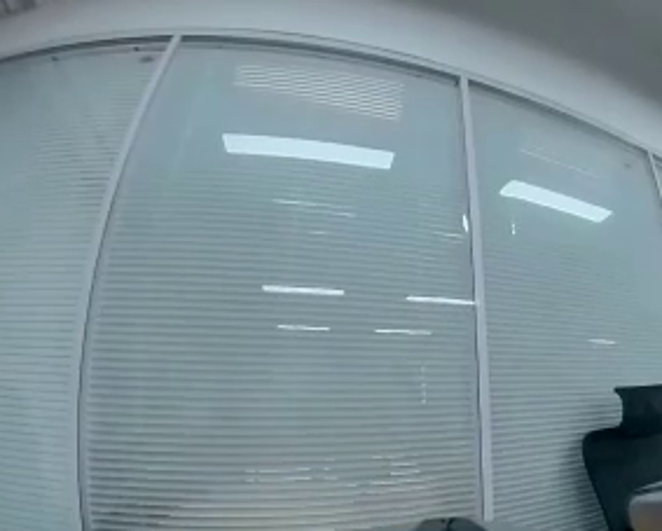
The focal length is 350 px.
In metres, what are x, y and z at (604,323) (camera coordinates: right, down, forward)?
(0.923, 0.164, 0.956)

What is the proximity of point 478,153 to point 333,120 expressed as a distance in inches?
19.49

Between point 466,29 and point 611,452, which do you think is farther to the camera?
point 466,29

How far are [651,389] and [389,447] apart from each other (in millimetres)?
847

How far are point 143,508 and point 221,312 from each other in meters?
0.518

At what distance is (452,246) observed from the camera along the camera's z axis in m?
1.024

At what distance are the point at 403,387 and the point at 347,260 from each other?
373mm

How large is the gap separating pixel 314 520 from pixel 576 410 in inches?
33.07

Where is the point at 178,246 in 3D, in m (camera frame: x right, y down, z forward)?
(-0.402, -0.058, 0.978)

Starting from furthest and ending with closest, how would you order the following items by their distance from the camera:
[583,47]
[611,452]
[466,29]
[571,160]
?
[583,47] > [466,29] > [571,160] > [611,452]

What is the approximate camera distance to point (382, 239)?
3.337ft

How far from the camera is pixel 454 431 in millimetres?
820

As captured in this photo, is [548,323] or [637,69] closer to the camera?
[548,323]

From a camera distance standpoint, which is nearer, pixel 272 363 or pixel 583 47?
pixel 272 363

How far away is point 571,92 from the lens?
4.633ft

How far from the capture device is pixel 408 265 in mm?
992

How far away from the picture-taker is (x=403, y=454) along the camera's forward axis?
79.5cm

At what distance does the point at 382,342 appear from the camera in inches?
35.66

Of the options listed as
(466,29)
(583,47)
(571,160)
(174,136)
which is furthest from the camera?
(583,47)

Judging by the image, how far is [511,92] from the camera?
129.9 centimetres

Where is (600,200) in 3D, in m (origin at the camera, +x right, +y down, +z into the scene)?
(1.035, -0.322, 1.162)

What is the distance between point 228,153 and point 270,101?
0.235 m

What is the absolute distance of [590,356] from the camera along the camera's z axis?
907 millimetres
